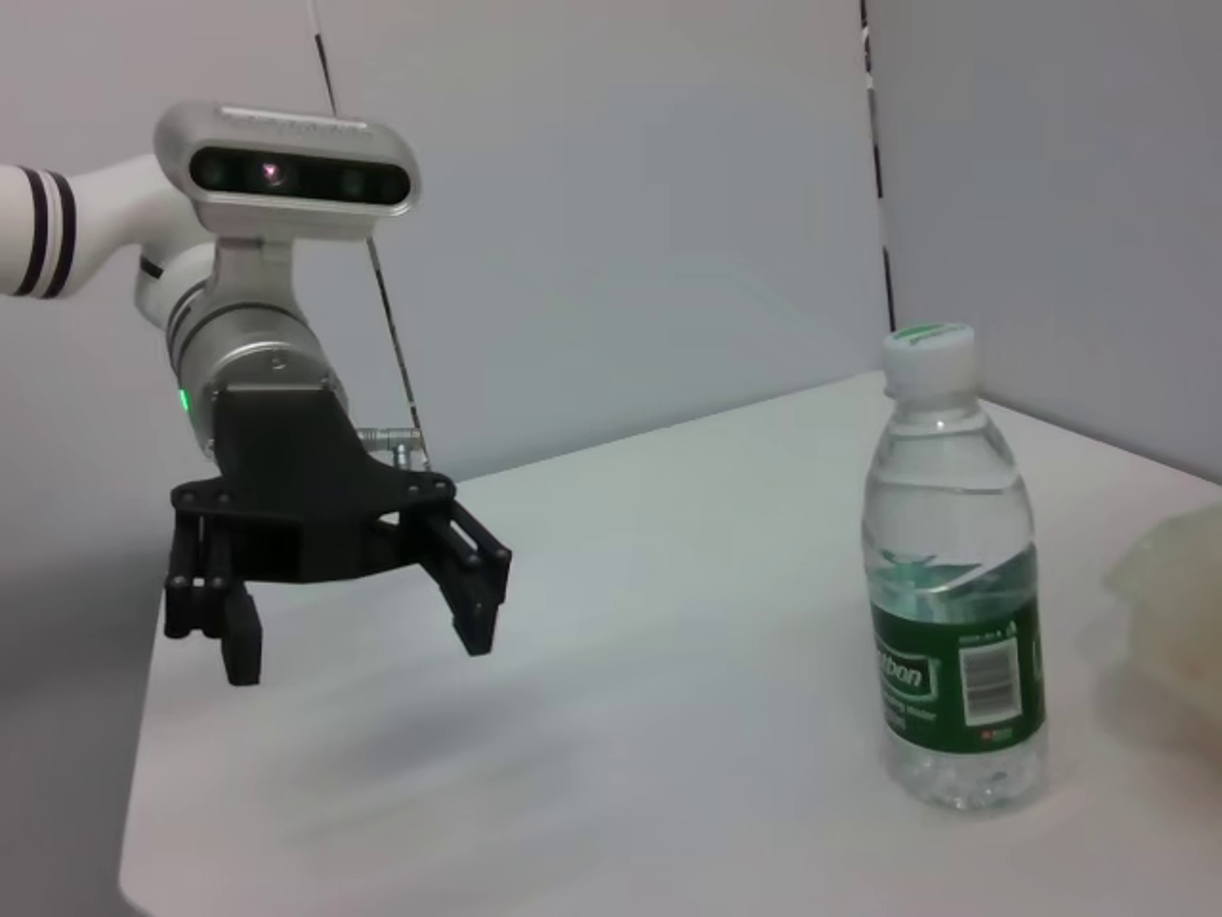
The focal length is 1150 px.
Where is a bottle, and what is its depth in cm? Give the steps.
Position in the image: (948, 530)
Opposite edges: (928, 325), (974, 808)
Apparent span = sqrt((974 - 928)^2 + (808 - 325)^2) = 485 px
Actual span ≈ 17.9 cm
Depth = focal length * actual span / apparent span = 1150 * 17.9 / 485 = 42.4 cm
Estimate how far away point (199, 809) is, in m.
0.53
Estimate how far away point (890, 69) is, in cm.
87.8
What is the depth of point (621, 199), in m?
0.88
